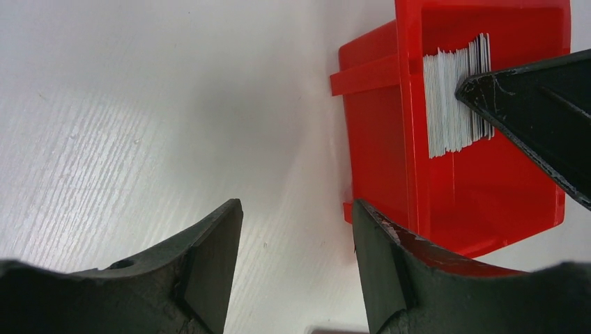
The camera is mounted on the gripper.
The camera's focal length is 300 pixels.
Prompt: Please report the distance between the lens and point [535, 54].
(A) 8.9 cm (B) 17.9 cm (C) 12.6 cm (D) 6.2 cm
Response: B

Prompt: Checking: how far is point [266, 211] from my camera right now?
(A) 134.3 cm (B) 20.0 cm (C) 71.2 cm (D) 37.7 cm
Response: B

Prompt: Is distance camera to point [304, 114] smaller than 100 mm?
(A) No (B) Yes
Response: A

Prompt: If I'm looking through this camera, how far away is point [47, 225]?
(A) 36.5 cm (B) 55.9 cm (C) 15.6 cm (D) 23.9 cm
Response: C

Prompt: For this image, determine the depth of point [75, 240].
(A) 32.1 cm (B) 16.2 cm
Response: B

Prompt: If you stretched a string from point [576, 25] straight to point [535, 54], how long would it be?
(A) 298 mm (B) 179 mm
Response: B

